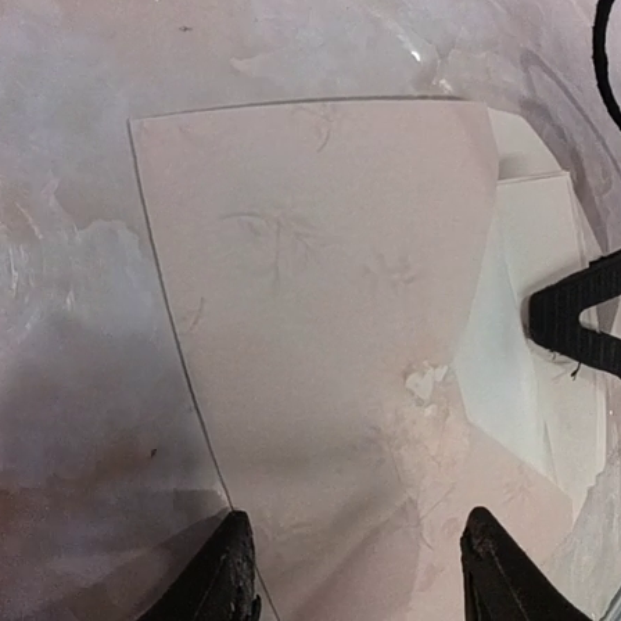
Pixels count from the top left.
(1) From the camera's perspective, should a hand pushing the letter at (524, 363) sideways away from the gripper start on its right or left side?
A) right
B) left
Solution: B
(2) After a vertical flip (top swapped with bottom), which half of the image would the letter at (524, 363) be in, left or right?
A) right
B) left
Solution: A
